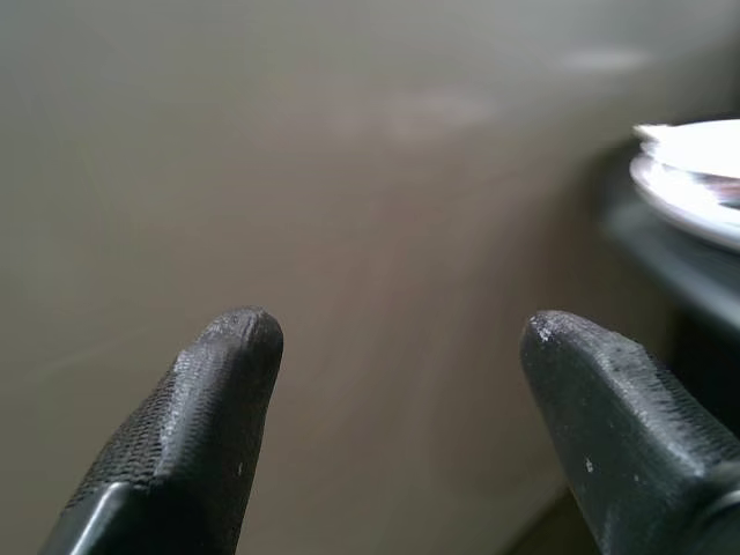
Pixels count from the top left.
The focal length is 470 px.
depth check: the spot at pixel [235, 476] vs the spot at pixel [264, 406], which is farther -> The spot at pixel [264, 406].
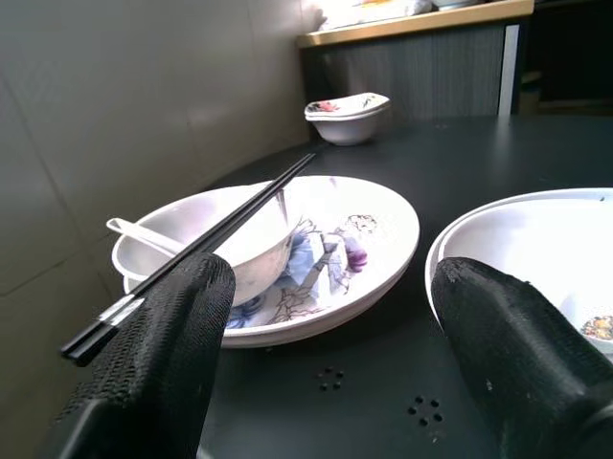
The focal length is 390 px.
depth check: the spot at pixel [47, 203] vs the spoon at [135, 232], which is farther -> The spot at pixel [47, 203].
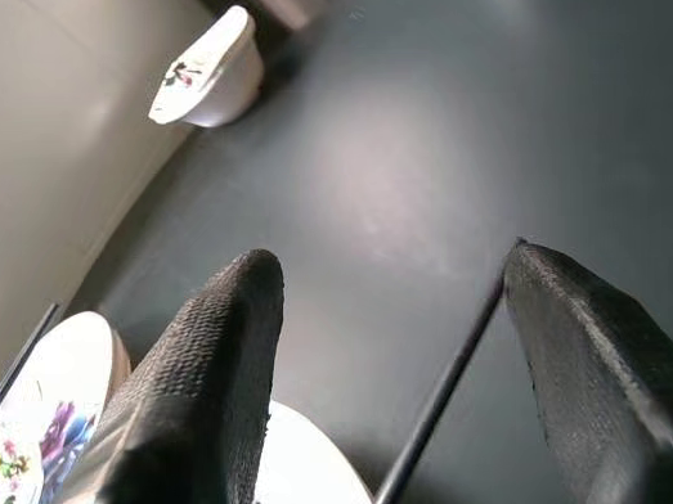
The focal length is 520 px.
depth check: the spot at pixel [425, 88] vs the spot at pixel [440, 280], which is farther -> The spot at pixel [425, 88].
